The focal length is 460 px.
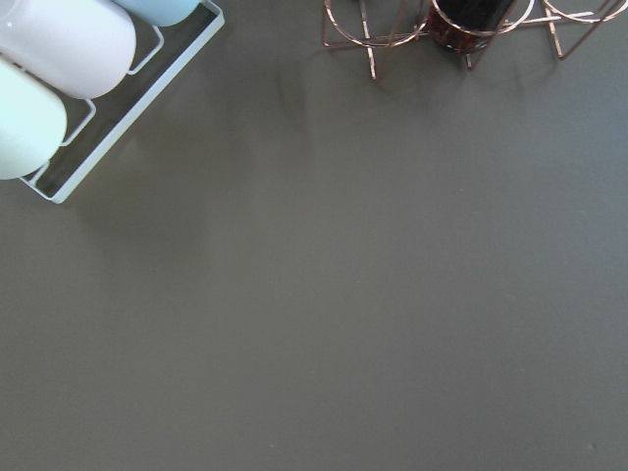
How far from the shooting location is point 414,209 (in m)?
0.401

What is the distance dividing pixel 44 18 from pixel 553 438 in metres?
0.474

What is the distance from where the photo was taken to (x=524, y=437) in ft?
1.210

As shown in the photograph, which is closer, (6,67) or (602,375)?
(6,67)

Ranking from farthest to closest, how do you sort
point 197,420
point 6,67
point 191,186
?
point 191,186 > point 197,420 > point 6,67

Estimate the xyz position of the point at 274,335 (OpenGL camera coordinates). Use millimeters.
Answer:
(-33, -81, -379)

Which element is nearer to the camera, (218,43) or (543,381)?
(543,381)

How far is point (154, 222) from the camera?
0.395 m

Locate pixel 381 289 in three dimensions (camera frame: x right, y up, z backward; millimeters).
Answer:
(57, -44, -388)

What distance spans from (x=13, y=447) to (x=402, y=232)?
36.1 centimetres

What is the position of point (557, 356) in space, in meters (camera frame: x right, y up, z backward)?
(0.203, -0.099, -0.381)

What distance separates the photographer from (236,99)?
0.417 m

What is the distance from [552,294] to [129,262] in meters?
0.362

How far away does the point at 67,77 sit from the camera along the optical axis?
1.011 feet

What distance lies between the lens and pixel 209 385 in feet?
1.218

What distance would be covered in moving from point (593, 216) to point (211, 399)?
364 mm

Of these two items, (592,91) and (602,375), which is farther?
(592,91)

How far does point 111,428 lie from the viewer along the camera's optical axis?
14.31 inches

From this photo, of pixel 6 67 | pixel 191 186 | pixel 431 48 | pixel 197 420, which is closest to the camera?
pixel 6 67

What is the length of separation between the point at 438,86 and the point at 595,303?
0.771 ft

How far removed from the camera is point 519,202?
15.89 inches

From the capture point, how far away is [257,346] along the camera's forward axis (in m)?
0.377

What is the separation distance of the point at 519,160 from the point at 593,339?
0.543 feet
